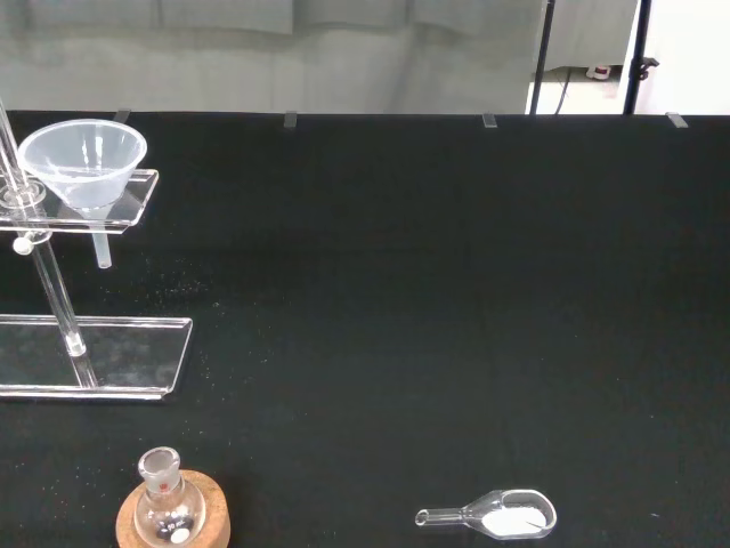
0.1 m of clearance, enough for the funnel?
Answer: yes
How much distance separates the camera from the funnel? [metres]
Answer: ~0.550 m
